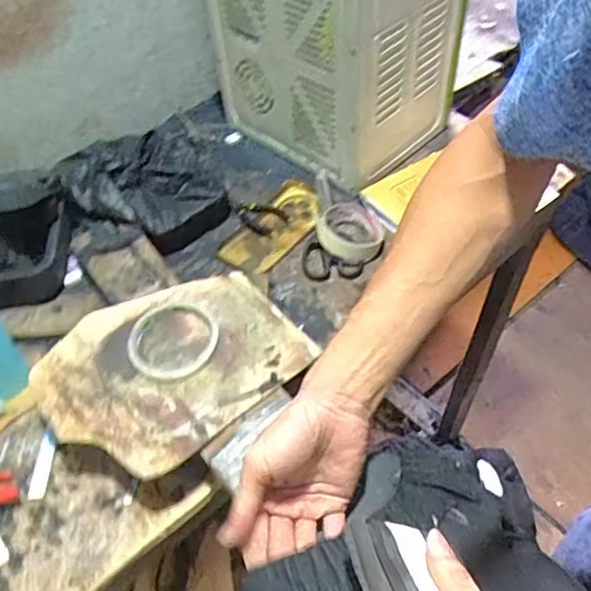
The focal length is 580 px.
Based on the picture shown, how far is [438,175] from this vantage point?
46.9 centimetres

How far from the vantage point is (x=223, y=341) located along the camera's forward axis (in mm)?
609

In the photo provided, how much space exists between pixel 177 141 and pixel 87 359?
17.79 inches

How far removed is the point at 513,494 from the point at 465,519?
45.69 inches

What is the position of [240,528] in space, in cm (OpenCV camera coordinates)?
(-4.0, 16.9, 42.3)

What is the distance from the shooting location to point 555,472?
60.79 inches

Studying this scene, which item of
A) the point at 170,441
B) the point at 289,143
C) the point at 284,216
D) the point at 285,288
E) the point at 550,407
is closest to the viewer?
the point at 170,441

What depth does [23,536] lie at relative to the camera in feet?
1.81

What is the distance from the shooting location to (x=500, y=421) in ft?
5.33

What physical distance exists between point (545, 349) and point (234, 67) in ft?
4.44

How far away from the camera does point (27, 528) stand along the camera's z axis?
0.56m

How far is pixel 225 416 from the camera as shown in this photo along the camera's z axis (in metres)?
0.55

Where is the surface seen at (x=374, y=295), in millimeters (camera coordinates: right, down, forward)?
(63, 0, 465)

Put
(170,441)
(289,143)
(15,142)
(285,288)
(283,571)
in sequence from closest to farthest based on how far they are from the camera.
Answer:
(283,571) → (170,441) → (285,288) → (289,143) → (15,142)

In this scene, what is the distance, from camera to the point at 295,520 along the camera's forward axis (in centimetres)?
45.1

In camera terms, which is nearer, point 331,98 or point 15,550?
point 15,550

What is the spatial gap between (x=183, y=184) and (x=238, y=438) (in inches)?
16.49

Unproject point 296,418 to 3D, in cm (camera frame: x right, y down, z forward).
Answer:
(0.1, 9.2, 43.5)

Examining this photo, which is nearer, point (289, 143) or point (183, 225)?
point (183, 225)

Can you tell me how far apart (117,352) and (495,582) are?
1.326 feet

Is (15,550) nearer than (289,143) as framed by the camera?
Yes

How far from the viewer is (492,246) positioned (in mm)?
460

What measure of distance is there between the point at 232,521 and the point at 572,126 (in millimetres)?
340
